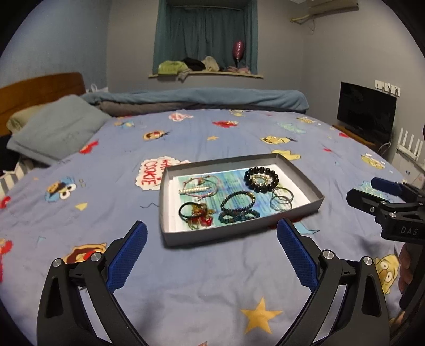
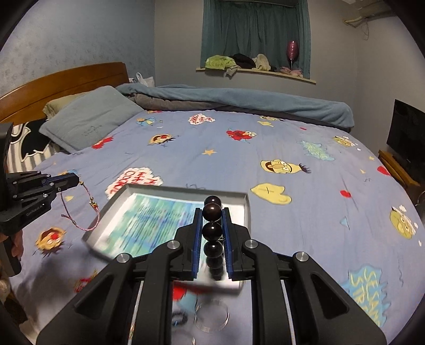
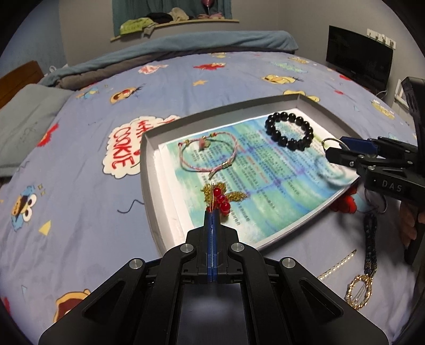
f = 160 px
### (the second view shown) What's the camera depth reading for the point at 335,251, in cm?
21.1

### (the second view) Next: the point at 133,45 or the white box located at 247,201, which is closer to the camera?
white box located at 247,201

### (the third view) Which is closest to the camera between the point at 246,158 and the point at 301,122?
point at 246,158

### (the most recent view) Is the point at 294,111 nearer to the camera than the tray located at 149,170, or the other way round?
tray located at 149,170

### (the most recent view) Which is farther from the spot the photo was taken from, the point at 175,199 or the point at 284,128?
point at 284,128

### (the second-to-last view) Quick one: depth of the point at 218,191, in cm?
33.5

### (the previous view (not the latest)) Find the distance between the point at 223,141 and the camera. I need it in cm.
63.3

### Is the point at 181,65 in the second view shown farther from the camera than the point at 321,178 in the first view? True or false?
true

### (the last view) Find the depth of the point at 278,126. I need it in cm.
24.4

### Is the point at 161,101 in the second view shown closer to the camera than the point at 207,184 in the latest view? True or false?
false

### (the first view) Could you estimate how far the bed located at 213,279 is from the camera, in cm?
18.1

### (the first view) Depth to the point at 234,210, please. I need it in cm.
28.8

